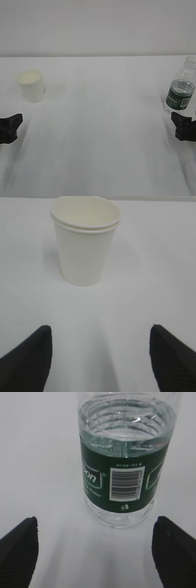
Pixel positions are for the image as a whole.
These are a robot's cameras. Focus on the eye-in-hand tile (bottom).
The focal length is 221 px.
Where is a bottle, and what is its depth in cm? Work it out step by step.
Position in the image: (124, 468)
Opposite edges: (80, 452), (166, 452)
Size in pixels = 166 - 80 = 86 px
True size ≈ 5.5 cm
Distance from the camera = focal length × true size / size in pixels = 221 × 5.5 / 86 = 14.1 cm
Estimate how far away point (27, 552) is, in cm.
9.9
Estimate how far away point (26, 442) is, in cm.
27.4
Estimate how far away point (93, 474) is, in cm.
14.5
